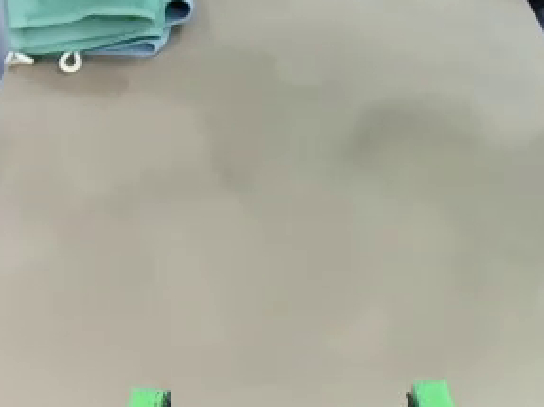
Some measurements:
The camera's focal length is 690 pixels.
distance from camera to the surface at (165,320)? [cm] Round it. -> 47 centimeters
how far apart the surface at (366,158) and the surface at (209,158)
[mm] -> 136 millimeters
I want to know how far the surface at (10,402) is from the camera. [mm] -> 422 millimeters
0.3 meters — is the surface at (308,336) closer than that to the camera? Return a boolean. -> false
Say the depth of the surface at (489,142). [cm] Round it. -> 62 centimeters
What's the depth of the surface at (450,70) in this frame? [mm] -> 695 millimeters
